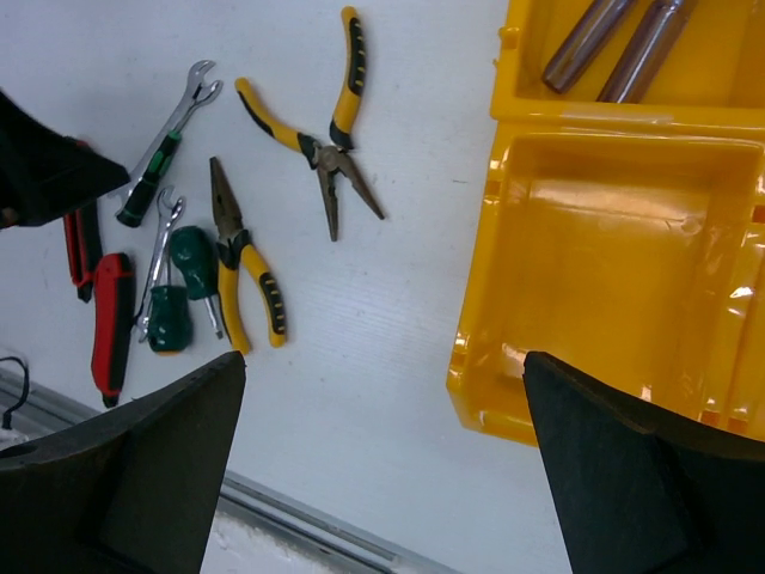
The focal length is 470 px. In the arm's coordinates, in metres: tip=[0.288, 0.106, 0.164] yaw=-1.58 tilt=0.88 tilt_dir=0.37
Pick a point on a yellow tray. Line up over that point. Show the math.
Yellow tray: at (502, 395)
Going straight down, the gripper lands at: (464, 328)
Offset right in the image ≈ 0.009 m
Offset up in the image ≈ -0.046 m
Image right, in the arm's axes = (cos(yaw), sin(yaw)) = (cos(-1.58), sin(-1.58)) = (-0.009, -1.000)
Image up, in the arm's axes = (-sin(yaw), cos(yaw)) = (1.000, -0.009)
Move = offset right × image right + offset up × image up = 0.009 × (-0.009, -1.000) + (-0.046) × (1.000, -0.009) = (-0.046, -0.009) m
Goal = tip + move = (0.288, 0.106) + (-0.046, -0.009) = (0.242, 0.097) m
Length of the move = √((-0.046)² + (-0.009)²) = 0.047 m
Lined up to begin with (within 0.02 m)? 0.047 ≥ 0.02, so no
